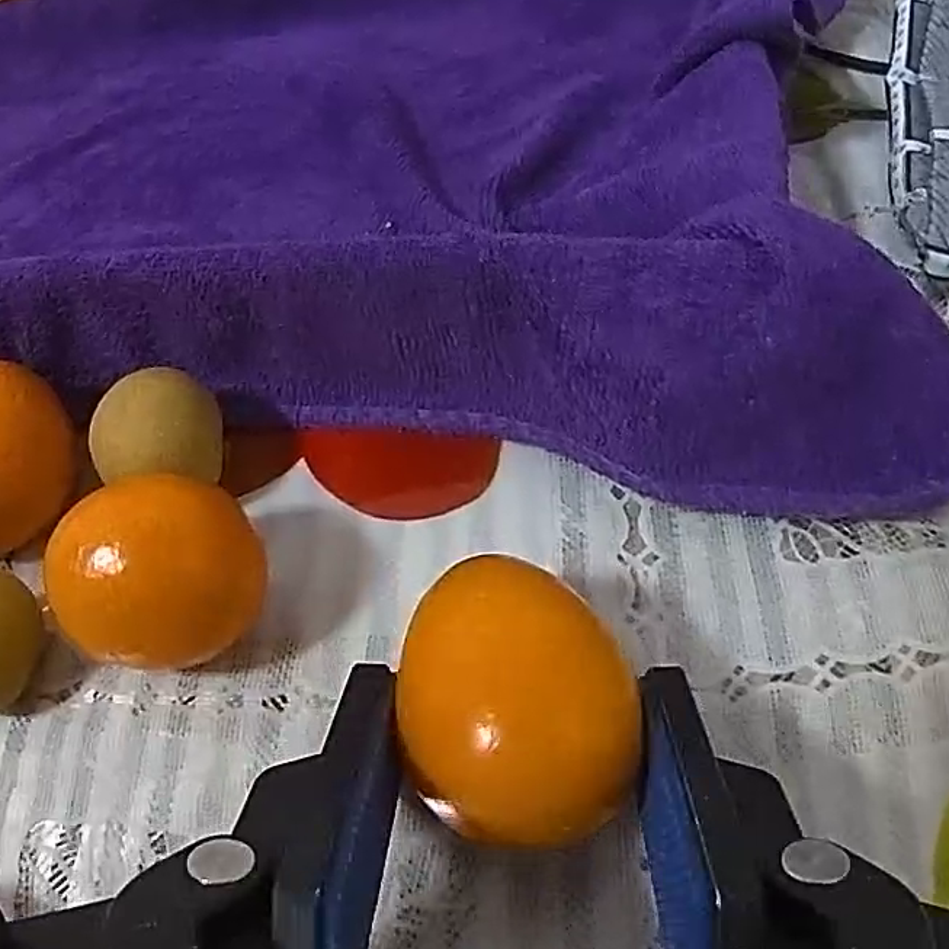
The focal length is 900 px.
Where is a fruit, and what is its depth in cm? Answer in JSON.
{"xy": [512, 685], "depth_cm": 10.4}
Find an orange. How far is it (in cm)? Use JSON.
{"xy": [156, 567], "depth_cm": 12.6}
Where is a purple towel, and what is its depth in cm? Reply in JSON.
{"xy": [471, 173], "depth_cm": 21.7}
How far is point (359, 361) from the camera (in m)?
0.159
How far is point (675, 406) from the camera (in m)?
0.141
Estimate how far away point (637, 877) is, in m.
0.113
